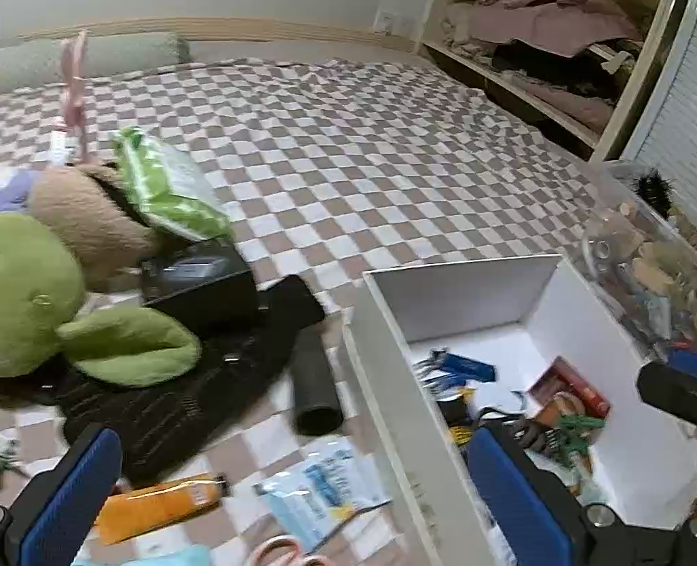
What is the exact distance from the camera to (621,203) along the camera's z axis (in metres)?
0.560

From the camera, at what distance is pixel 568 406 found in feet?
1.200

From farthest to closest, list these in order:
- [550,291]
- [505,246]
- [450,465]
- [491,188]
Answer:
[491,188], [505,246], [550,291], [450,465]

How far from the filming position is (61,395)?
11.24 inches

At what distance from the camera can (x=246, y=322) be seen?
1.241ft

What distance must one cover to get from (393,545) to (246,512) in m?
0.124

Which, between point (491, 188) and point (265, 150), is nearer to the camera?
point (265, 150)

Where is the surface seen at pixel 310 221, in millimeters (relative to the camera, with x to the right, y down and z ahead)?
(-51, -84, 566)

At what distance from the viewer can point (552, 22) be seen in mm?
971

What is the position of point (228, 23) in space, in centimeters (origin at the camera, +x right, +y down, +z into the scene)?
(-32.2, -76.9, 101.6)

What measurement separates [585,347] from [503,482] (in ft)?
1.325

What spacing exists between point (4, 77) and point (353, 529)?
1.100 m

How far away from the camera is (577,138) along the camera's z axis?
1.140 meters

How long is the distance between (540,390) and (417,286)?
19.3 centimetres

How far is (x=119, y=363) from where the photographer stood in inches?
11.74

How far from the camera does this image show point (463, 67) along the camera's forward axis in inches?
52.88

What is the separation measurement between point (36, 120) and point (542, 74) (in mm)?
1429

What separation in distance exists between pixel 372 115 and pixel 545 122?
26.76 inches

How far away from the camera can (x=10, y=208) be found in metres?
0.346

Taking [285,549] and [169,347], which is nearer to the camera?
[285,549]

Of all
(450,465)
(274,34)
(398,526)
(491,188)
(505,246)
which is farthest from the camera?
(274,34)

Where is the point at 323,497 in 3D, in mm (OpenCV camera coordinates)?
(-16, 166, 293)

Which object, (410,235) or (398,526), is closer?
(398,526)
